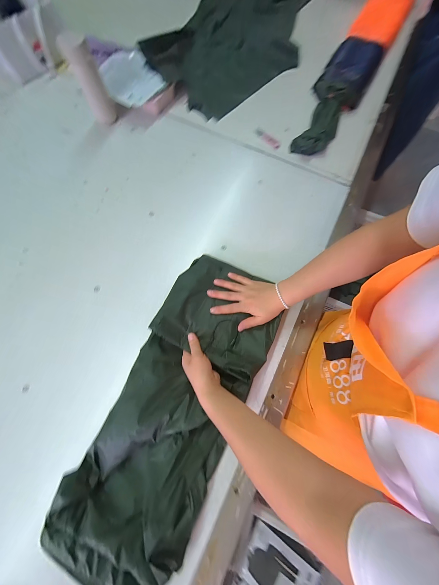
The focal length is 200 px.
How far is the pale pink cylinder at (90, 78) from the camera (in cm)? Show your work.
Edge pixels: (65, 31), (114, 122)
Real span ≈ 28.8 cm
Span in pixels = √((114 − 65)² + (122 − 31)²) = 103 px
Depth = focal length × real span / span in pixels = 200 × 28.8 / 103 = 55.9 cm
